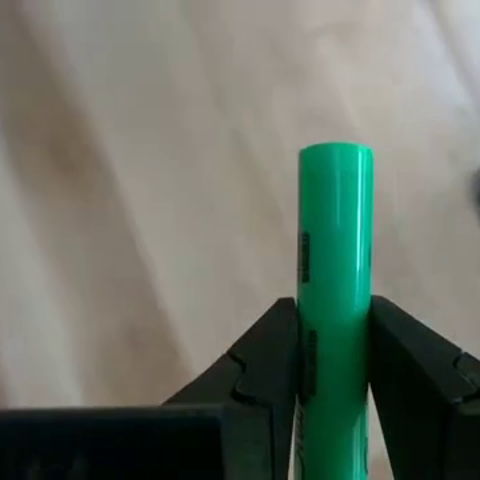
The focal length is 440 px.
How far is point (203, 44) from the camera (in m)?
0.237
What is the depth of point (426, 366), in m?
0.070
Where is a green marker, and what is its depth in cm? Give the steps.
Position in the image: (334, 254)
Edge pixels: (297, 310), (368, 312)
Apparent size = sqrt((368 - 297)^2 + (312 - 310)^2) = 71 px
Real size: about 1.5 cm
Distance = focal length * real size / apparent size = 440 * 1.5 / 71 = 9.3 cm
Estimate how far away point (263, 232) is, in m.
0.225
